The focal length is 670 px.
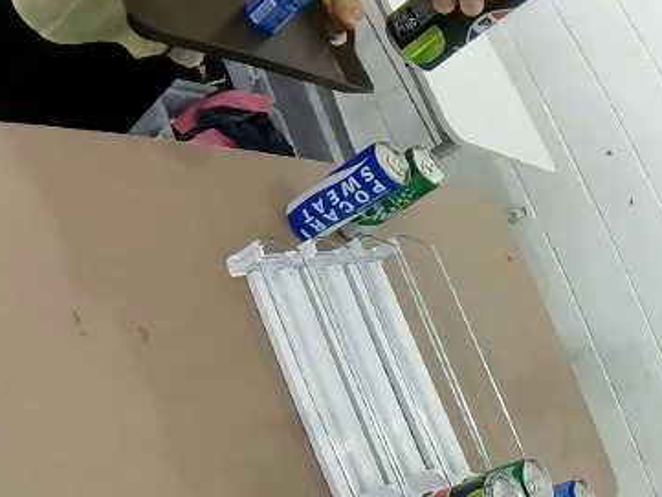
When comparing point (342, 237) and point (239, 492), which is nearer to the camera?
point (239, 492)

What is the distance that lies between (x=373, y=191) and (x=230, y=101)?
4.404 ft

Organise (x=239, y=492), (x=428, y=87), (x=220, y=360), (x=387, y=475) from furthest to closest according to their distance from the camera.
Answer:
1. (x=428, y=87)
2. (x=387, y=475)
3. (x=220, y=360)
4. (x=239, y=492)

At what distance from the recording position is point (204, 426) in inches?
19.62

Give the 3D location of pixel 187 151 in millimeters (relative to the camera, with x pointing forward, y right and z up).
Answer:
(631, -139, 94)

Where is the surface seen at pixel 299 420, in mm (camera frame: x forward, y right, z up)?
(575, -29, -151)

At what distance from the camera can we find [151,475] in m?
0.445

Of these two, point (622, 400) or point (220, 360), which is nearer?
point (220, 360)

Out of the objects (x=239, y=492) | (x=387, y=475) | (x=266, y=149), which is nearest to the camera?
(x=239, y=492)

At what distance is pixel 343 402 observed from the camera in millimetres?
616

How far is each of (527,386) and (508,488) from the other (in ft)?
1.530

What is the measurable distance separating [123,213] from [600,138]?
1.837 m

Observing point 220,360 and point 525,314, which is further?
point 525,314

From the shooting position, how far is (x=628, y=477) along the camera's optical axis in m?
1.943

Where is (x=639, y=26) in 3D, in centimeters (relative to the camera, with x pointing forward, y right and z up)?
(192.4, 97.3, 74.6)

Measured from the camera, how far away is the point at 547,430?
36.25 inches

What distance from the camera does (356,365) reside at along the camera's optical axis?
0.658 m

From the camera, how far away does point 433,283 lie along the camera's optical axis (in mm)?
860

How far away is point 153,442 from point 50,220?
18.3cm

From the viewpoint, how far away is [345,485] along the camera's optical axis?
0.563 m

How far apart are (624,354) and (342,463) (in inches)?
66.18

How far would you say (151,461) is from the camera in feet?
1.478

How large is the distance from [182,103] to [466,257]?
123.8cm
